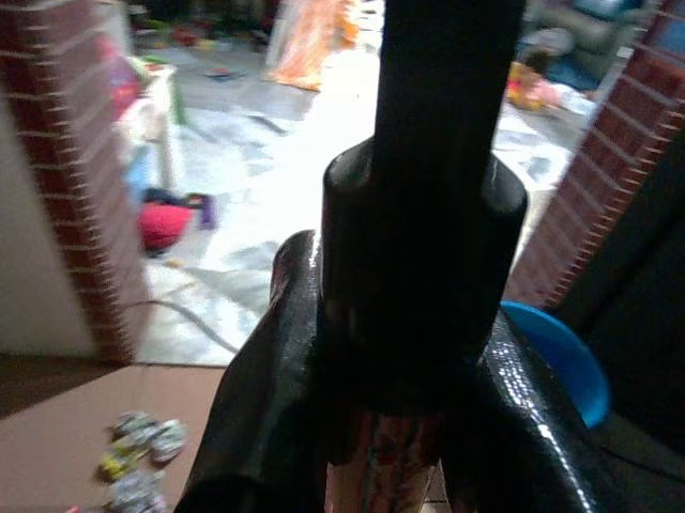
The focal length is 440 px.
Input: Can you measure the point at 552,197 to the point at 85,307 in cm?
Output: Roughly 96.7 centimeters.
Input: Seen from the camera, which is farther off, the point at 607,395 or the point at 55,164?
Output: The more distant is the point at 607,395.
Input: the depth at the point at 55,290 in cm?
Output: The camera is 77.9 centimeters from the point at 55,290.
